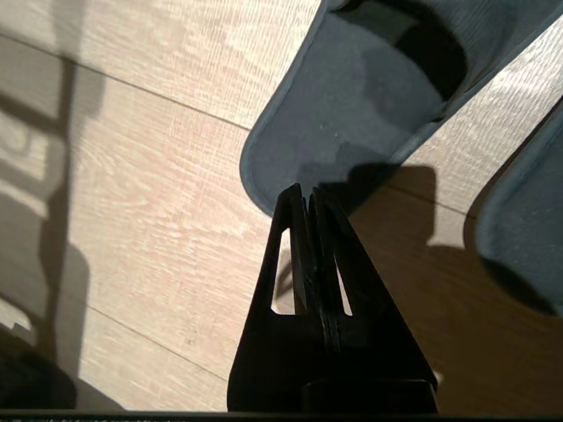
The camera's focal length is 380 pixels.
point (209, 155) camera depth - 10 in
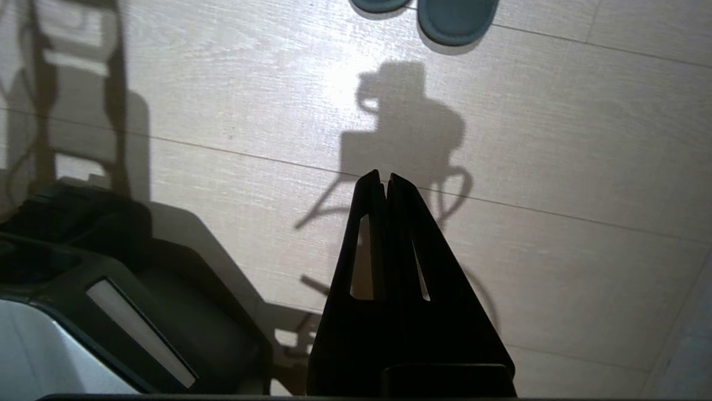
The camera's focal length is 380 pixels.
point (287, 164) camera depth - 18 in
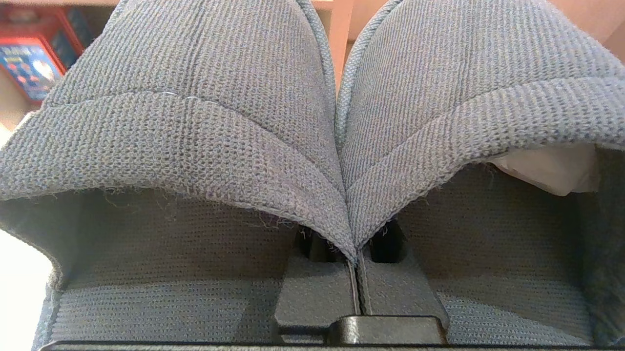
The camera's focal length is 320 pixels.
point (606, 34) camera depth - 47 in
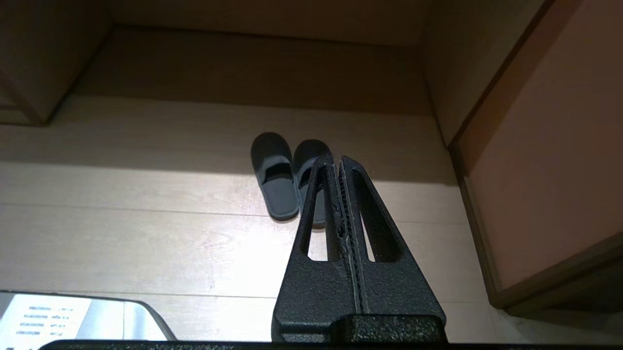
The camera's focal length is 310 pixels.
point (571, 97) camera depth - 22 in
